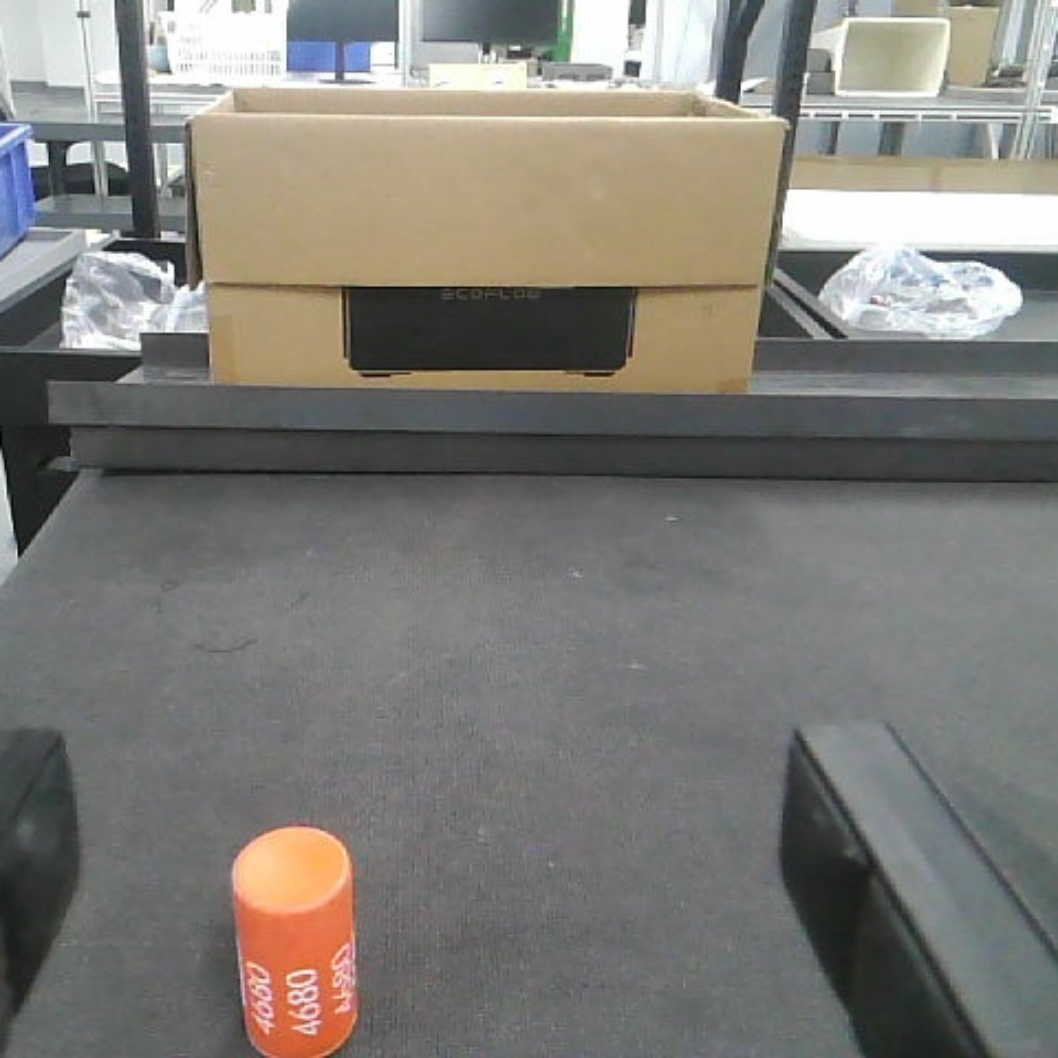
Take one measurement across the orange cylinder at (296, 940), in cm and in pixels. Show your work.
Actual span ≈ 4.5 cm
Edges: (236, 943), (355, 939)
Apparent span = √((355 − 236)² + (943 − 939)²) = 119 px
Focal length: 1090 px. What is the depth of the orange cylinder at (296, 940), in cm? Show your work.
Distance from the camera = focal length × actual span / apparent span = 1090 × 4.5 / 119 = 41.2 cm
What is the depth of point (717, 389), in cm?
94.6
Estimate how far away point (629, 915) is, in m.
0.499
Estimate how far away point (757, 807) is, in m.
0.565
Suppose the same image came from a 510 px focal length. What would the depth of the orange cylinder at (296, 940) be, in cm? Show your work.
Distance from the camera = focal length × actual span / apparent span = 510 × 4.5 / 119 = 19.3 cm
